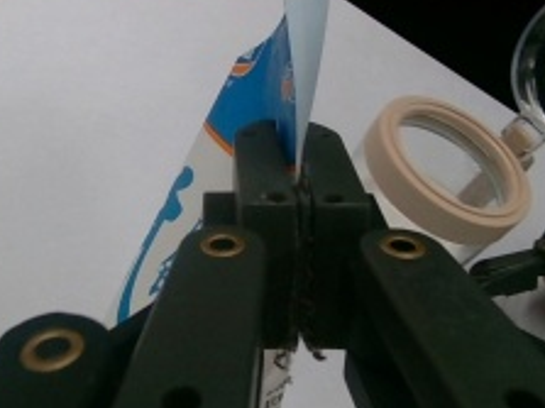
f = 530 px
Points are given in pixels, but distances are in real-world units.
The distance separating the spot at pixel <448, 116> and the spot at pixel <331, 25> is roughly 23 cm.
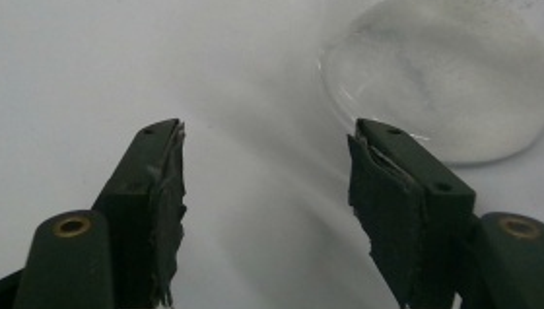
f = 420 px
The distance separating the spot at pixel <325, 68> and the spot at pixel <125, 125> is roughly 8 cm.
